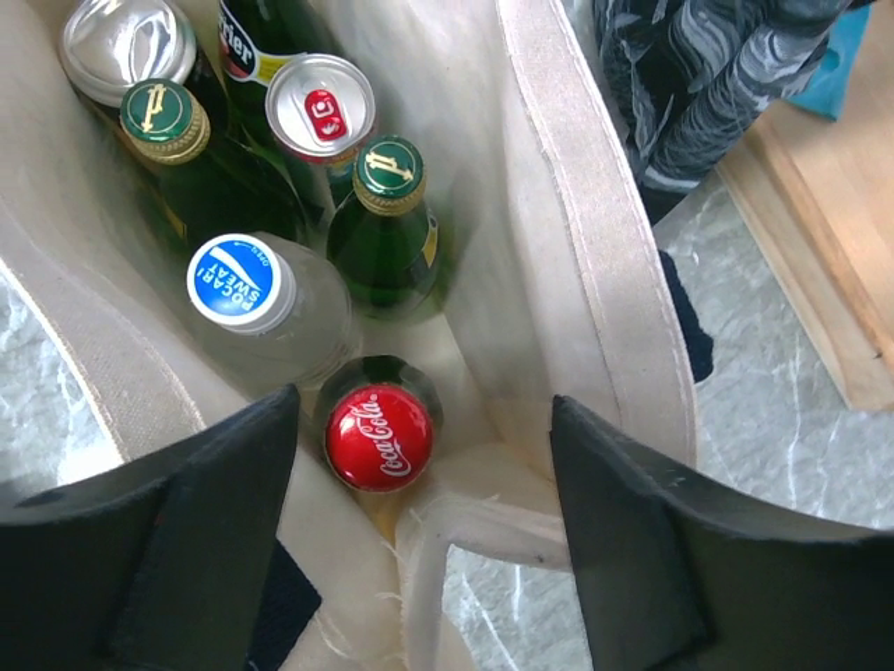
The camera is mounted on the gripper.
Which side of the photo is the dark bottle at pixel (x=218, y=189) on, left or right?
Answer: left
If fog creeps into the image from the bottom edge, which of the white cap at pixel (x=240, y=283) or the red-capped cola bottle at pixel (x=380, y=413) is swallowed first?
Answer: the red-capped cola bottle
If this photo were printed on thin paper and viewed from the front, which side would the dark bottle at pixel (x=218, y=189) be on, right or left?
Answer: left
